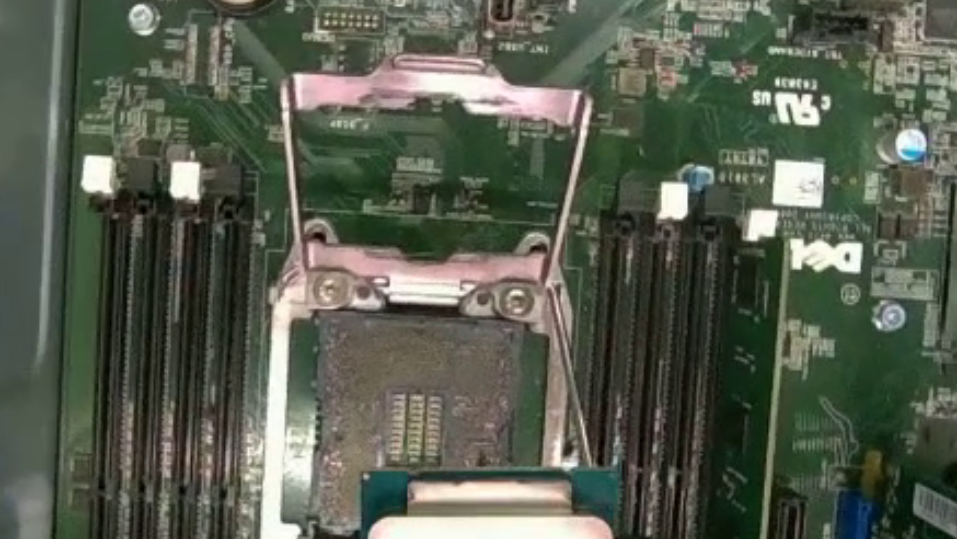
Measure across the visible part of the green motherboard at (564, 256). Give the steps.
Actual size ≈ 22.6 cm
Edge pixels: (71, 253), (947, 259)
Size in the image = √((947 − 71)² + (259 − 253)²) = 876 px
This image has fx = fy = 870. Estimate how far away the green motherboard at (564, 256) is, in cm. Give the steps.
Distance = focal length × actual size / size in the image = 870 × 22.6 / 876 = 22.4 cm
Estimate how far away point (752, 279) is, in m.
0.205
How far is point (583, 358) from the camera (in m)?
0.223
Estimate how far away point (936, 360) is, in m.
0.226
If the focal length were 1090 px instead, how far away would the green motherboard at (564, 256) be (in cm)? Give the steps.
Distance = focal length × actual size / size in the image = 1090 × 22.6 / 876 = 28.1 cm
